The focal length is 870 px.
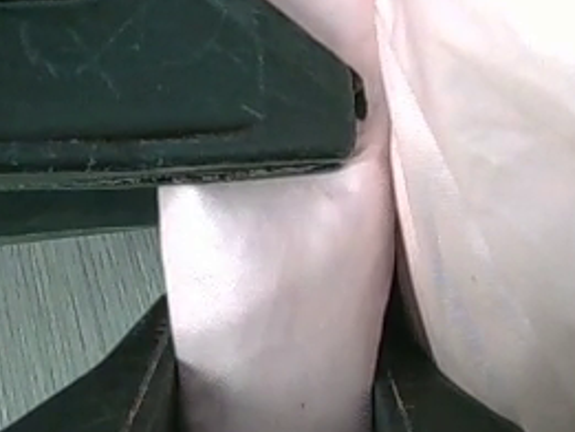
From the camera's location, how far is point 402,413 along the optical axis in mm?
95

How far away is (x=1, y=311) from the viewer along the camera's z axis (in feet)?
0.83

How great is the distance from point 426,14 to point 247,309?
1.79 inches

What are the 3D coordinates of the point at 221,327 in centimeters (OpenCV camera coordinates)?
(-0.8, 1.4, 10.9)

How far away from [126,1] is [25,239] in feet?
0.28

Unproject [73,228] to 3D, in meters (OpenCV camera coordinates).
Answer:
(-0.042, 0.002, 0.171)

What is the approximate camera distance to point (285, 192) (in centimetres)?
11.3

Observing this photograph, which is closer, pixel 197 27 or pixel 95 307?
pixel 197 27

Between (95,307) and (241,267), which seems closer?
(241,267)

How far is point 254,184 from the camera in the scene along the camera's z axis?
0.11 metres

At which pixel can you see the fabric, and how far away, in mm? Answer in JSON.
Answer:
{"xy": [269, 241], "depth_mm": 111}

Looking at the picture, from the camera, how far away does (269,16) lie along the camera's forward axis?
0.351ft

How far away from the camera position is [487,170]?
0.373ft

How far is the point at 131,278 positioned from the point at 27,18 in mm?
118

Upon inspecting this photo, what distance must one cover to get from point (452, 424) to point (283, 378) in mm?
25

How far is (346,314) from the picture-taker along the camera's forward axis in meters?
0.11

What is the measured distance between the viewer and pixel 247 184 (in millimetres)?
114

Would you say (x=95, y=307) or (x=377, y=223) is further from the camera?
(x=95, y=307)
